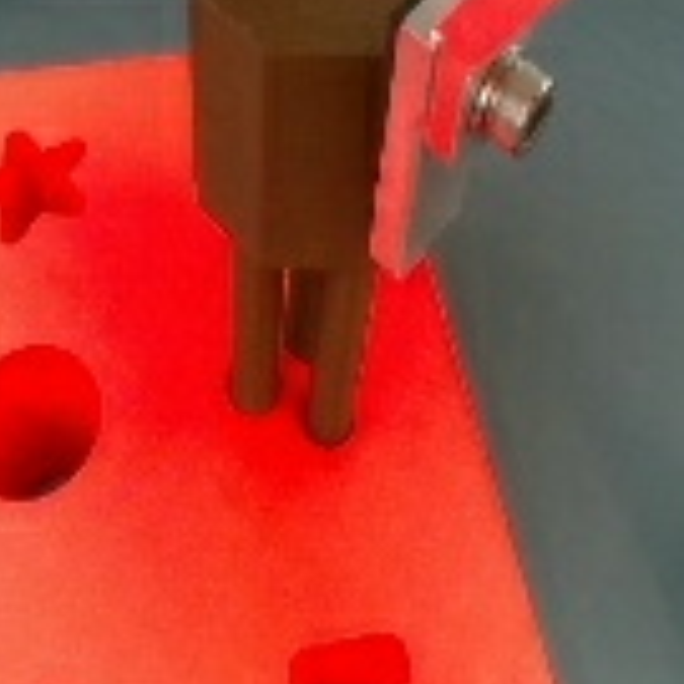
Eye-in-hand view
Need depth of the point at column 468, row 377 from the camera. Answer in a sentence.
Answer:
The camera is 28.2 centimetres from the point at column 468, row 377.
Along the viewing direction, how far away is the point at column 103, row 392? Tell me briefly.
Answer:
Looks like 20.4 centimetres.
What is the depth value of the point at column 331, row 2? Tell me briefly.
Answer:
12.5 centimetres.
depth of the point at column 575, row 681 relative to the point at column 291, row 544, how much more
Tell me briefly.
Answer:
About 4.5 centimetres further away.
